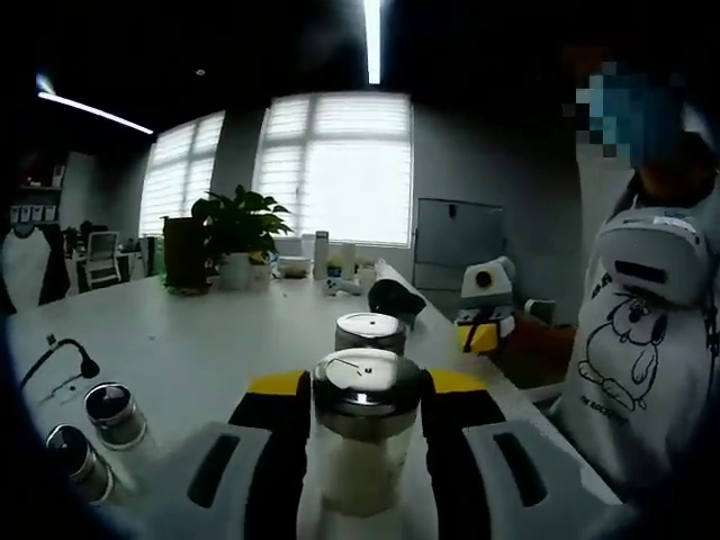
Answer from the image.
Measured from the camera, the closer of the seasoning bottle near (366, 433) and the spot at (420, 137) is the seasoning bottle near (366, 433).
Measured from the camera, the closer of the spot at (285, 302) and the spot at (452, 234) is the spot at (285, 302).
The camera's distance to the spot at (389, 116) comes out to 2.26 m.
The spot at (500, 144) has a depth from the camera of 2.13 m.
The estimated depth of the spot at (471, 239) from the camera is 2.14 m.
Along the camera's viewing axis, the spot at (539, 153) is 2.06 m out.
